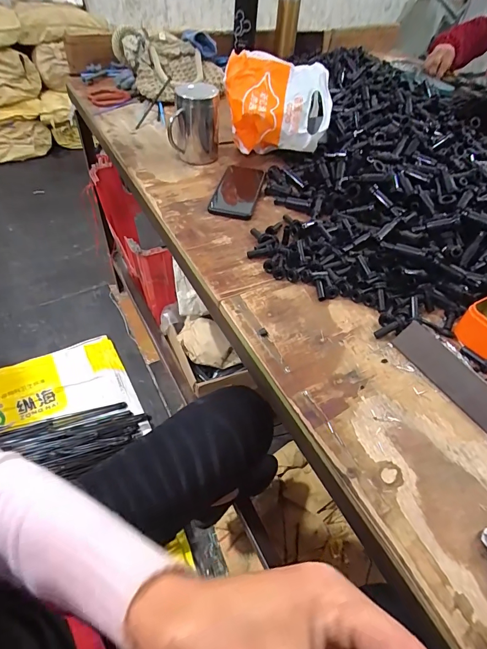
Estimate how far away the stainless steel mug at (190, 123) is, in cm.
71.1
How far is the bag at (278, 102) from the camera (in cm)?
72.5
